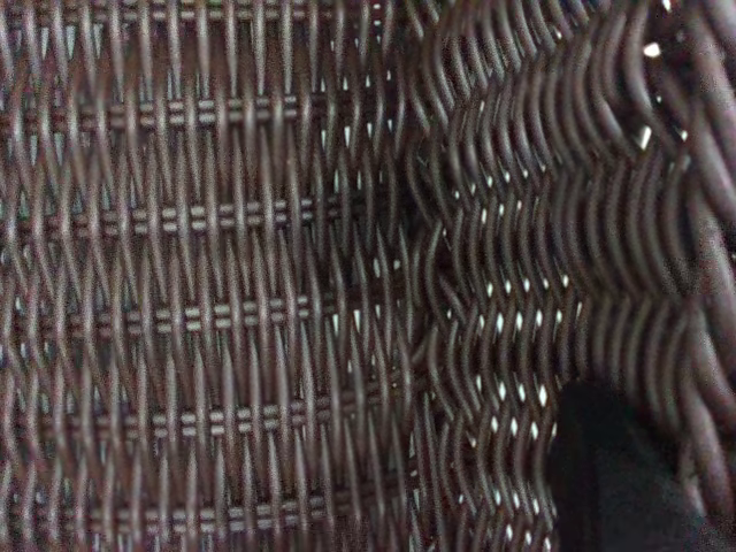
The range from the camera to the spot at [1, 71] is 19.5 cm.
